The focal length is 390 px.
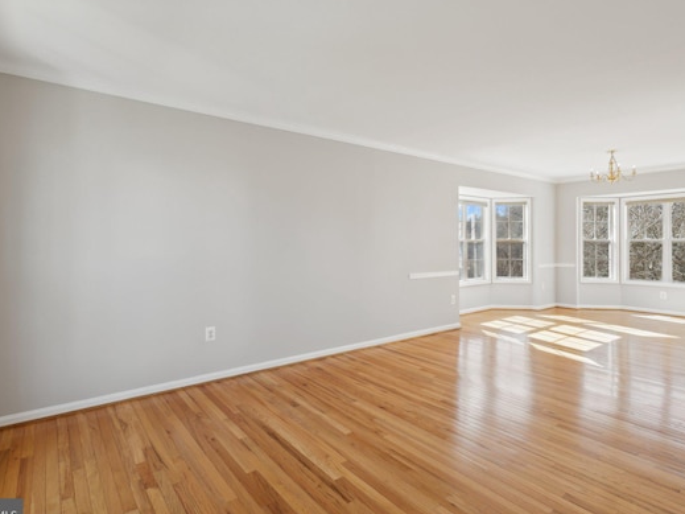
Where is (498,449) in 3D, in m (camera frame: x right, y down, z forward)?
(0.94, 1.15, 2.37)

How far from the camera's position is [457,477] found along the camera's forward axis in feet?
6.90

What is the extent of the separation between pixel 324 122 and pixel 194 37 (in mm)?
1742

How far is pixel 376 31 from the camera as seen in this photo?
7.41 feet

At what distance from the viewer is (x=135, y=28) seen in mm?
2284

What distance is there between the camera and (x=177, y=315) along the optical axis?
3.40m

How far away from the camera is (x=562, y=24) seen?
2142 millimetres

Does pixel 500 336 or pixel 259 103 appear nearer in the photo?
pixel 259 103

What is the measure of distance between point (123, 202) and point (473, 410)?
3.11 metres

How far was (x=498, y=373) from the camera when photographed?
374 cm

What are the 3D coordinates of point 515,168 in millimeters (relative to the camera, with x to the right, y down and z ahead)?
(2838, -1452, 6346)

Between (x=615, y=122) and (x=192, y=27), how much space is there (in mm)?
3967

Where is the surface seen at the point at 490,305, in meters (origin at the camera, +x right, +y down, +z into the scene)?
(2.75, 0.90, 7.27)

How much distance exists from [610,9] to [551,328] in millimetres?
4586

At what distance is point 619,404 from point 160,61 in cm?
417

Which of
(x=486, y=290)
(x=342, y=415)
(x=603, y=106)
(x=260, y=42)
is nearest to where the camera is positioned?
(x=260, y=42)

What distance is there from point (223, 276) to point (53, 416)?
1.54 meters

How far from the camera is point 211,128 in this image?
3.54 meters

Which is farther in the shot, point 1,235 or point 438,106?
point 438,106

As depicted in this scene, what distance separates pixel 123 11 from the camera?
2.11 m

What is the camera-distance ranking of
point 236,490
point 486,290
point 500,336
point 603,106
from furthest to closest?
1. point 486,290
2. point 500,336
3. point 603,106
4. point 236,490

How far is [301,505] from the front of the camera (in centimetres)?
192

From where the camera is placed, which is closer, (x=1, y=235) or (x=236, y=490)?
(x=236, y=490)
